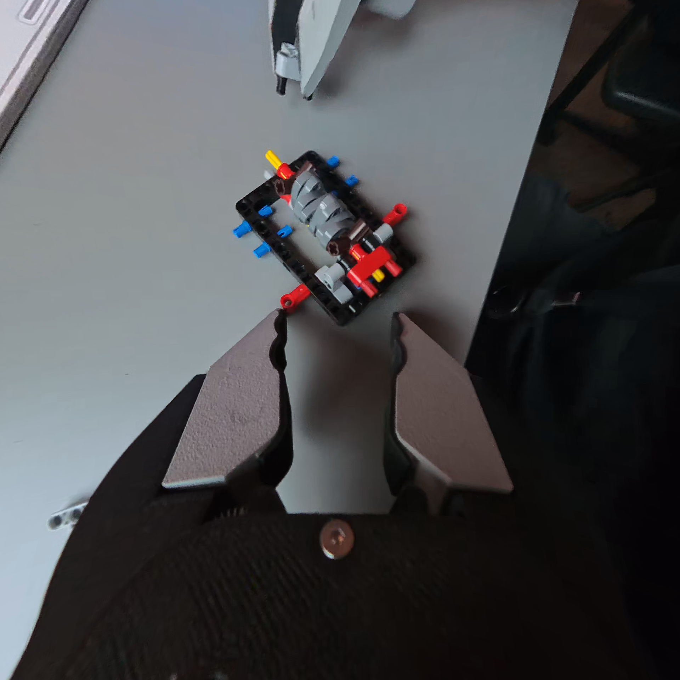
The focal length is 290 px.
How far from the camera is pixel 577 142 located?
0.928 m

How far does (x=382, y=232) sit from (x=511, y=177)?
10.4 centimetres

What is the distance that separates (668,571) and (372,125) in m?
0.261

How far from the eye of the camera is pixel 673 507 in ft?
0.405

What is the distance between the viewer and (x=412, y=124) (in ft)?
0.581

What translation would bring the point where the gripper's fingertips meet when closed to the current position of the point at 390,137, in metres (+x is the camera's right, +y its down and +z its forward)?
(0.031, -0.109, 0.023)

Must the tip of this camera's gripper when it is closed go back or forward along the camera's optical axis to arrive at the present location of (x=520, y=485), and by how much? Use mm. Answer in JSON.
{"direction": "back", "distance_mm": 90}

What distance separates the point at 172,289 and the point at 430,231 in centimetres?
14.8

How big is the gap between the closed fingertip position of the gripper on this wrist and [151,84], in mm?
174

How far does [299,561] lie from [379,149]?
0.655 ft

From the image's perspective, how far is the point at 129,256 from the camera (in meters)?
0.152

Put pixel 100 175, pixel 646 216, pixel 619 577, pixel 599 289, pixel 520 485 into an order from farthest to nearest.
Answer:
1. pixel 646 216
2. pixel 599 289
3. pixel 100 175
4. pixel 619 577
5. pixel 520 485

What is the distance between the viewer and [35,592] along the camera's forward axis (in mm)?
127

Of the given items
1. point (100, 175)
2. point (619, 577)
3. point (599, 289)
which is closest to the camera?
point (619, 577)

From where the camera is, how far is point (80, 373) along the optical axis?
142 mm

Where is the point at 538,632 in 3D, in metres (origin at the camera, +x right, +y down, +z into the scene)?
(0.028, 0.041, 0.040)

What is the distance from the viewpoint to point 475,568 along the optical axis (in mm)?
46

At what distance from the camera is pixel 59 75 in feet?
0.534

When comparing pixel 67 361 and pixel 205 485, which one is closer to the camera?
pixel 205 485

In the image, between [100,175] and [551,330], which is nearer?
[100,175]

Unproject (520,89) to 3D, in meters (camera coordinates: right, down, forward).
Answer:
(0.118, -0.164, 0.187)

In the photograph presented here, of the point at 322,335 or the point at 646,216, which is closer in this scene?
the point at 322,335

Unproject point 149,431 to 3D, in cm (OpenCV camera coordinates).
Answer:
(-4.9, 2.3, 7.3)

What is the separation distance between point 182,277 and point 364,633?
161 mm

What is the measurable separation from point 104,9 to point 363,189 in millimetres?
190

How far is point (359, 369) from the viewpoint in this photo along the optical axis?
0.154 meters

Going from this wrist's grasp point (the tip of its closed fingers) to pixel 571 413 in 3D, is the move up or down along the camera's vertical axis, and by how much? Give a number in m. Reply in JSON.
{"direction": "down", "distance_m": 0.058}
